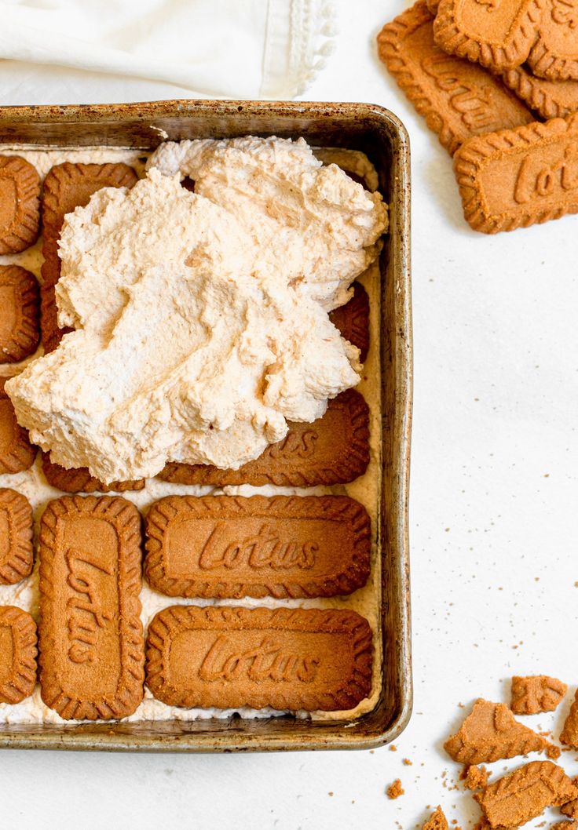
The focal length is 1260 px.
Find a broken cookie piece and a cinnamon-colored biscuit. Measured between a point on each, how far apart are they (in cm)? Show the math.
Broken cookie piece: at (492, 736), depth: about 38.3 cm
Cinnamon-colored biscuit: at (90, 609), depth: about 36.0 cm
Difference across the image: about 12.6 cm
Depth difference = 38.3 - 36.0 = 2.3 cm
Distance = sqrt(difference across the image^2 + depth difference^2) = sqrt(12.6^2 + 2.3^2) = 12.8 cm
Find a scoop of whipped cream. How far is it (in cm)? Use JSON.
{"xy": [202, 310], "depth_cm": 34.9}
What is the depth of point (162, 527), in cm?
36.2
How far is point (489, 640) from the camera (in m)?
0.39
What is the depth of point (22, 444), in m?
0.36
